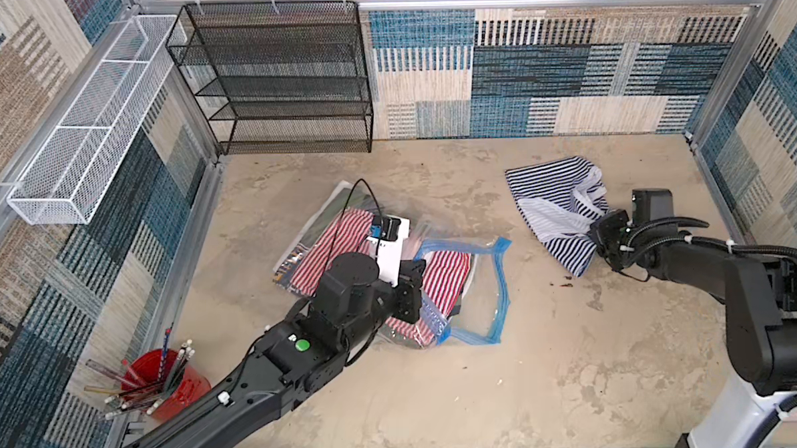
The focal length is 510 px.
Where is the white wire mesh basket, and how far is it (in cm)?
(67, 179), 71.7 cm
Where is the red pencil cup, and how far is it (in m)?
(161, 383), 0.801 m
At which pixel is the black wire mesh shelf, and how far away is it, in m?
(258, 71), 1.102 m
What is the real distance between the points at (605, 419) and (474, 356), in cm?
23.4
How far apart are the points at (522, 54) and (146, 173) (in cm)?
80.8
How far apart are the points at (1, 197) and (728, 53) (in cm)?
128.8
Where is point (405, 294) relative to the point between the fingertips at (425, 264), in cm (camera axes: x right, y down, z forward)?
-2.5, 2.6, -9.9
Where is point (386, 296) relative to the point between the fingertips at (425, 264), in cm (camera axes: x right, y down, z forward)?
-4.9, 2.5, -11.1
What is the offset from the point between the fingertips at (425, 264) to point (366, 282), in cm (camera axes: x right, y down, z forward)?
-6.2, -0.9, -20.1
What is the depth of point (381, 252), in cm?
66.4
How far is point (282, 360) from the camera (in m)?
0.56
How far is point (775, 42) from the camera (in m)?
0.99
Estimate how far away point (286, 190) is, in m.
1.16
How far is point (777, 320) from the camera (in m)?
0.51
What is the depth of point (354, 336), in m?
0.61
